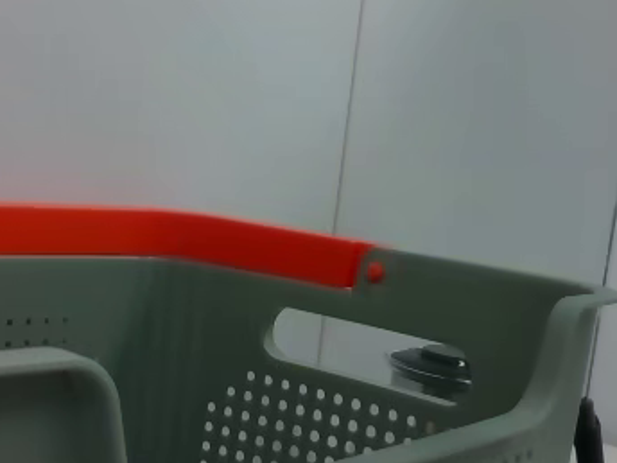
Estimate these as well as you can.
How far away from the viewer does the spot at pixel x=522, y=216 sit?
0.896 meters
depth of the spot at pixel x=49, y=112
0.519 meters
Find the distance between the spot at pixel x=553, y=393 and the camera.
0.360 meters
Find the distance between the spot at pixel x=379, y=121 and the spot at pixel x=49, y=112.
0.269 meters
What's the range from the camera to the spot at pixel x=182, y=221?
0.550 meters
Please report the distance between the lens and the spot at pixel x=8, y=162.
0.504 meters
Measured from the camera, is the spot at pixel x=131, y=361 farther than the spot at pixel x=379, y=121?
no
